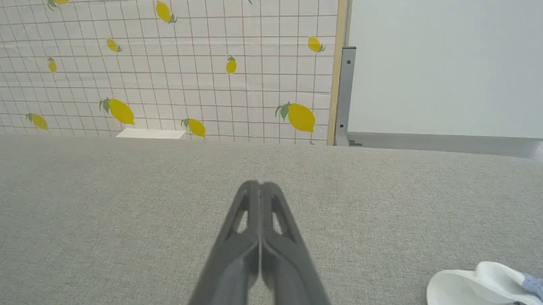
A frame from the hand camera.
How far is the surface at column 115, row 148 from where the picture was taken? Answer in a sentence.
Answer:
From where the picture was taken, the surface at column 115, row 148 is about 50.2 cm away.
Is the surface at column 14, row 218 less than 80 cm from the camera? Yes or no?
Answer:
Yes
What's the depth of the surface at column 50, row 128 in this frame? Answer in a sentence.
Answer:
In camera coordinates, the surface at column 50, row 128 has a depth of 113.4 cm.
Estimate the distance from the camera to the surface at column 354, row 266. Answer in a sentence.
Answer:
The distance from the camera to the surface at column 354, row 266 is 29.0 cm.
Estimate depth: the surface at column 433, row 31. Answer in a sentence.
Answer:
The estimated depth of the surface at column 433, row 31 from the camera is 103.2 cm.
